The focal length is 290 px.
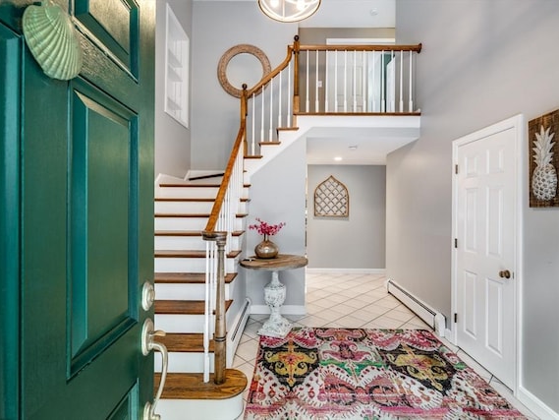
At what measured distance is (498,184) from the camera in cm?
232

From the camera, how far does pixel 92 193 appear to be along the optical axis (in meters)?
0.55

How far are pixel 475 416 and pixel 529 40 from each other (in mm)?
2594

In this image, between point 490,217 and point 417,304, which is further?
point 417,304

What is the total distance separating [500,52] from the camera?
7.41ft

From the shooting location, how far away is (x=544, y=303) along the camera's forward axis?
6.15 ft

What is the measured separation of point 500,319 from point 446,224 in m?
1.04

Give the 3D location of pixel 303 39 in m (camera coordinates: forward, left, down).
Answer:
(5.42, -0.45, -3.17)

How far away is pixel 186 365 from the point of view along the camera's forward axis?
2.13 metres

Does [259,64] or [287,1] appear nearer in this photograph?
[287,1]

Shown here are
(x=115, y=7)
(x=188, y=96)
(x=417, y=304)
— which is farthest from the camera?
(x=188, y=96)

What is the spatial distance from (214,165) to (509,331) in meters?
4.38

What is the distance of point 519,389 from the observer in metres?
2.05

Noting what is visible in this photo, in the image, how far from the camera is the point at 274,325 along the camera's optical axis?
124 inches

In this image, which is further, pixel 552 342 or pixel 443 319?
pixel 443 319

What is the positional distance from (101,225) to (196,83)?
4953 millimetres

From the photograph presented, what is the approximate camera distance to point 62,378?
47 cm

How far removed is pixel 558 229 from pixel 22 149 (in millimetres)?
2519

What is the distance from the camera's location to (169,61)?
422 cm

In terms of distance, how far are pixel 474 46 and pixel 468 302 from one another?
91.7 inches

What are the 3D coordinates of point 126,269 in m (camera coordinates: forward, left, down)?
(0.70, 0.36, 0.14)

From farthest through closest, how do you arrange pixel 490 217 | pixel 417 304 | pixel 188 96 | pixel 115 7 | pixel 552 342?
pixel 188 96
pixel 417 304
pixel 490 217
pixel 552 342
pixel 115 7

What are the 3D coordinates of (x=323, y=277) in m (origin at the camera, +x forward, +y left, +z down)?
(5.78, -0.89, 1.35)
